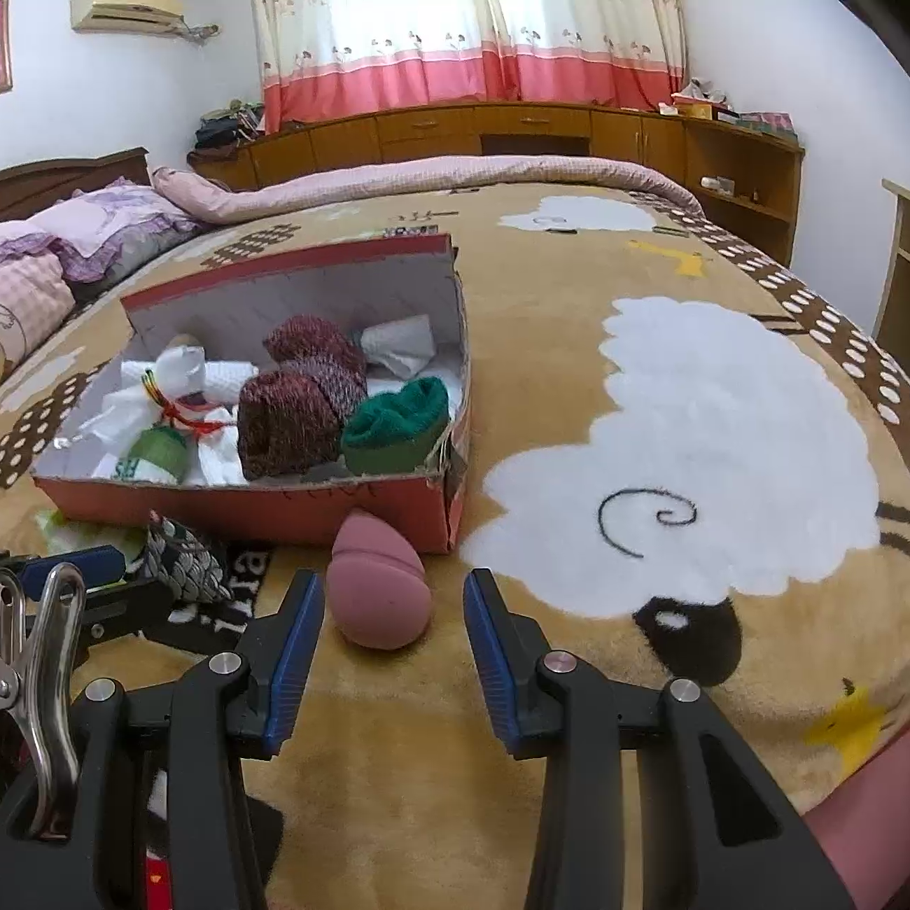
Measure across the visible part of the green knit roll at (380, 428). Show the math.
Physical size: about 4.5 cm
Edge pixels: (342, 433), (450, 421)
Apparent size = sqrt((450 - 342)^2 + (433 - 421)^2) = 109 px
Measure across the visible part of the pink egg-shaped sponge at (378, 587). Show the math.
Physical size: about 5.0 cm
Edge pixels: (374, 516), (382, 650)
Apparent size = sqrt((382 - 374)^2 + (650 - 516)^2) = 134 px
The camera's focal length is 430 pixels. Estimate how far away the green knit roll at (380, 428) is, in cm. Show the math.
Distance from the camera = focal length * physical size / apparent size = 430 * 4.5 / 109 = 17.8 cm
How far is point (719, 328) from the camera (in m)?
0.28
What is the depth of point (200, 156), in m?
1.88
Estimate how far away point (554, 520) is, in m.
0.19
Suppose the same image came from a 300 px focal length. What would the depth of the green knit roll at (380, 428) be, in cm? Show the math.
Distance from the camera = focal length * physical size / apparent size = 300 * 4.5 / 109 = 12.4 cm
